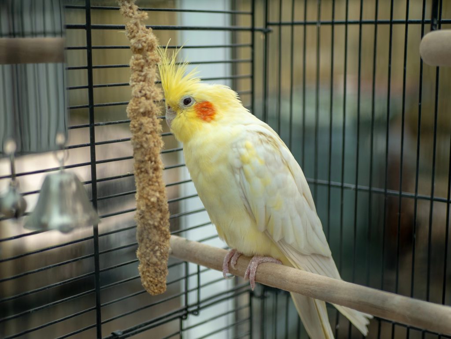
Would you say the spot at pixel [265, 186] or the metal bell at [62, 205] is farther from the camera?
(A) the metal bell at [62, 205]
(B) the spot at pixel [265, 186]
B
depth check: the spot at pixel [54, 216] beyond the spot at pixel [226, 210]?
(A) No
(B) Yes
A
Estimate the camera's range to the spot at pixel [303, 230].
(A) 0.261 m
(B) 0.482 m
B
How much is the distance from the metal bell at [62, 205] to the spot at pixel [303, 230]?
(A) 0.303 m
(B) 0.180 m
B
